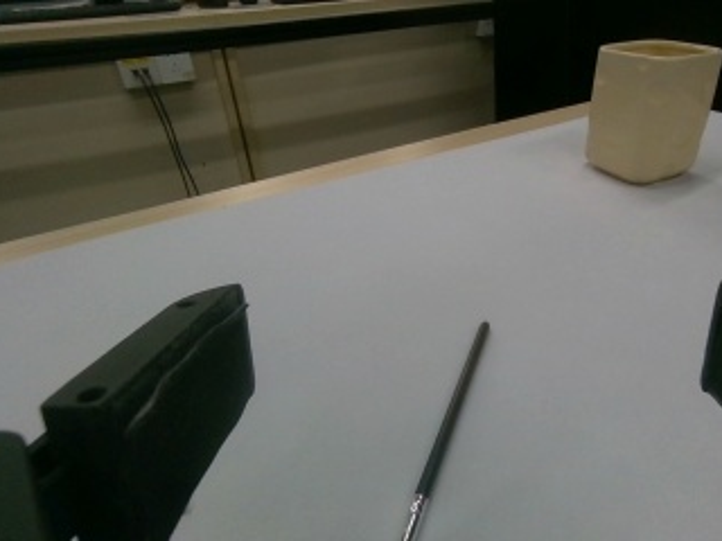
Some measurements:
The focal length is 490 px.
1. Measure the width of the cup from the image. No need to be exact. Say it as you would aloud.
ten centimetres
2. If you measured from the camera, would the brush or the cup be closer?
the brush
